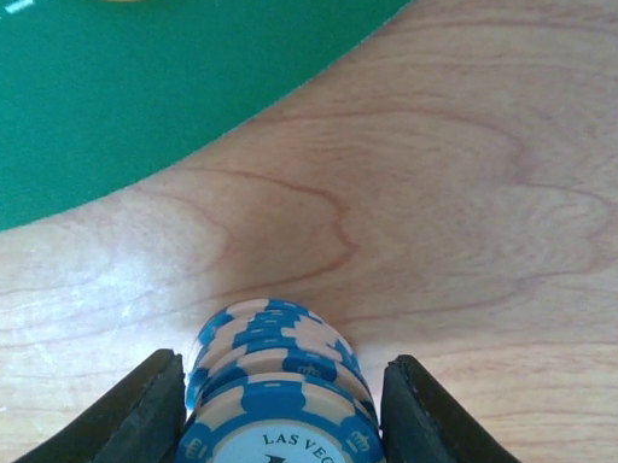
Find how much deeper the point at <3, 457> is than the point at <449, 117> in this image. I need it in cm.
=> about 2.4 centimeters
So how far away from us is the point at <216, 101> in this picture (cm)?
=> about 10.0 centimeters
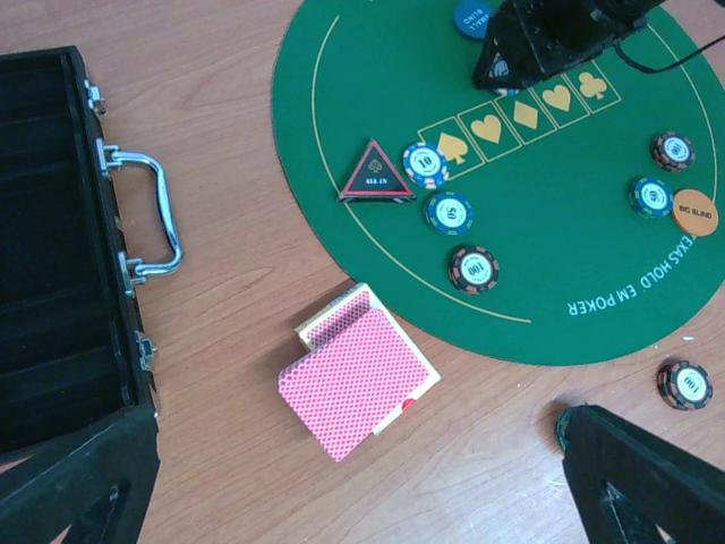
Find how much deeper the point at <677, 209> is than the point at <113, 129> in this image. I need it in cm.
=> about 5.8 centimeters
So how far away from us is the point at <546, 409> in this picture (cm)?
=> about 35.5 centimeters
